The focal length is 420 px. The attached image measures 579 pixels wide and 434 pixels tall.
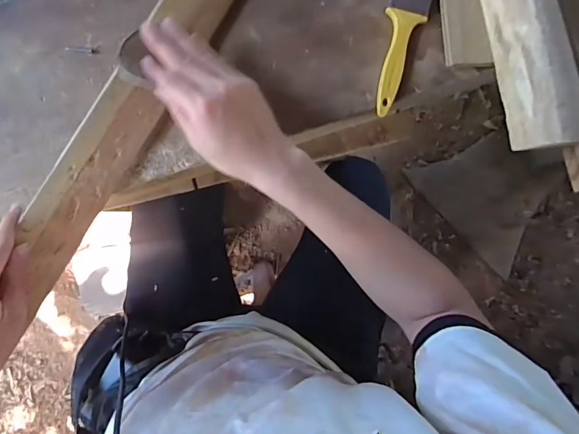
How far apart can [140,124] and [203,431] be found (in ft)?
0.94

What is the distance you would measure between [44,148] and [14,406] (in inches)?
42.19

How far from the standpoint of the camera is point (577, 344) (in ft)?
4.02

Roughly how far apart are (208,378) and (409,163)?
944mm

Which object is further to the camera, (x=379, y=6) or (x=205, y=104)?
(x=379, y=6)

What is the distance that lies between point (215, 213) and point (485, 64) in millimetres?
421

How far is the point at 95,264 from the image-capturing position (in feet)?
3.61

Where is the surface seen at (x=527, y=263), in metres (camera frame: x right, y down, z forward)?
(0.620, 0.115, 1.218)

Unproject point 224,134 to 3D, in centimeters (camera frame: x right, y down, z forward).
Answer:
(-5.9, -7.4, 36.1)

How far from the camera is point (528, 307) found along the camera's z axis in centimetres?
122.6

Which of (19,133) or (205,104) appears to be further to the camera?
(19,133)

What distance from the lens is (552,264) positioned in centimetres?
123.0

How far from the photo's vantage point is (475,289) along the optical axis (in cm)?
124.2

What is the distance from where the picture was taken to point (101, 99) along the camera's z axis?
385 mm

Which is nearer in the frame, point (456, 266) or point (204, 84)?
point (204, 84)

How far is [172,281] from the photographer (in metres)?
0.60

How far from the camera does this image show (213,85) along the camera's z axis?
0.36 metres

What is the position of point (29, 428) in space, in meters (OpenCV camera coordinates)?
(-0.727, 0.586, 1.132)

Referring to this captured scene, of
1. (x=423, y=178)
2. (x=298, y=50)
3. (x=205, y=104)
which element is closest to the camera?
(x=205, y=104)

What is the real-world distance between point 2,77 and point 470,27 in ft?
1.65

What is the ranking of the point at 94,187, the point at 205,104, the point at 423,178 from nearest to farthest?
1. the point at 205,104
2. the point at 94,187
3. the point at 423,178

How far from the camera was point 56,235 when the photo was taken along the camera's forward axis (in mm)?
394

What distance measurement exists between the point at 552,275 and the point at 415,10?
3.364 feet
